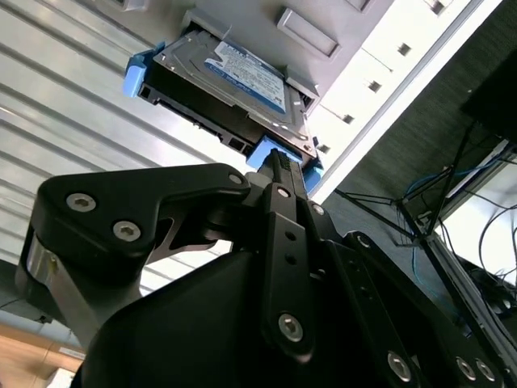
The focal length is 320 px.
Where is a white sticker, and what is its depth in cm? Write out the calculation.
Pixel: (239, 66)
Opposite edges: (214, 51), (284, 96)
Span in pixels = sqrt((284 - 214)^2 + (96 - 51)^2) = 83 px
Real span: about 5.8 cm
Depth = focal length * real span / span in pixels = 320 * 5.8 / 83 = 22.4 cm
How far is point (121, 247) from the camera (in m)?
0.071
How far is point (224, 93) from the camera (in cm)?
16.8
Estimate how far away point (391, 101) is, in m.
0.318
